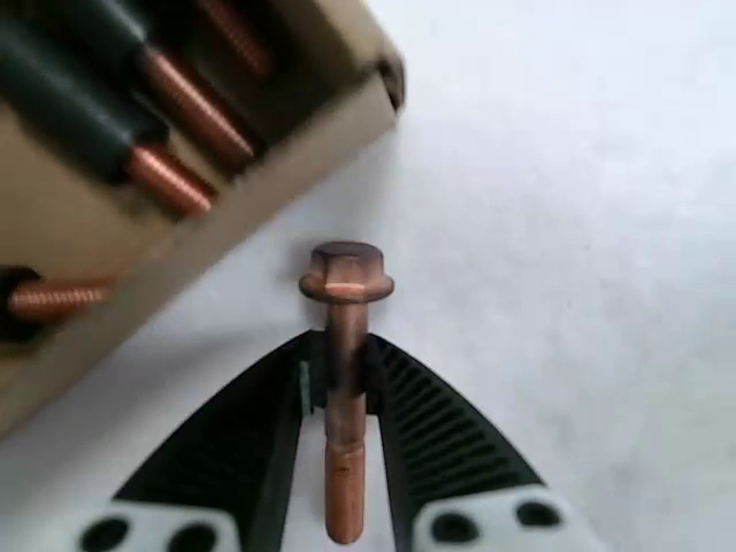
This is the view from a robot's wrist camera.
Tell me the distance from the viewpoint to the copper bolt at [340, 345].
around 12.2 centimeters
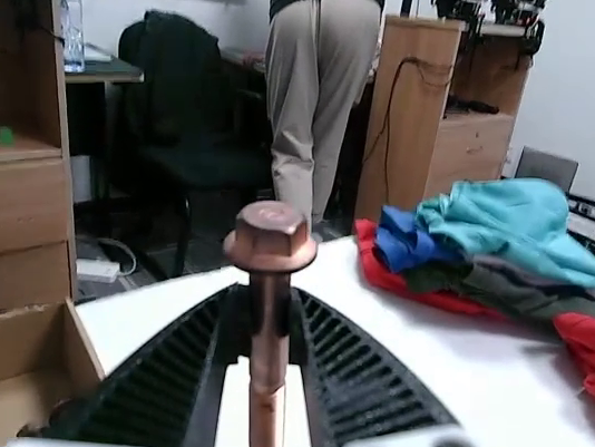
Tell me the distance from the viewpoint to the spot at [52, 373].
around 35.8 centimeters
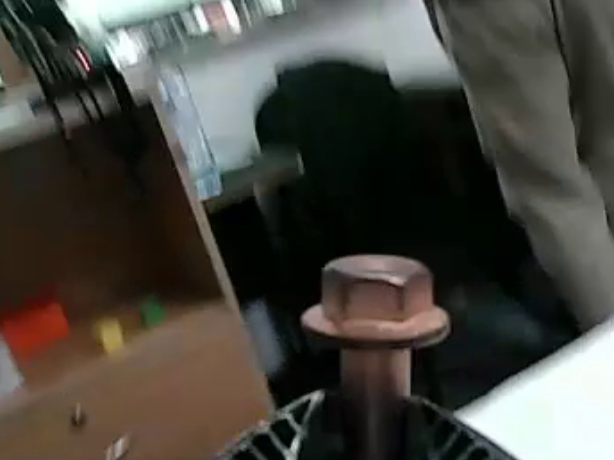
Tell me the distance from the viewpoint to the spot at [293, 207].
around 224.8 centimeters
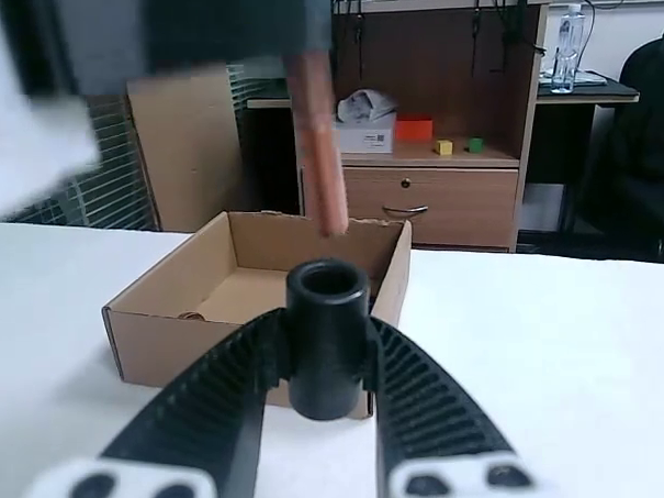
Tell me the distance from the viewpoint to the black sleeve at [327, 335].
around 12.3 centimeters
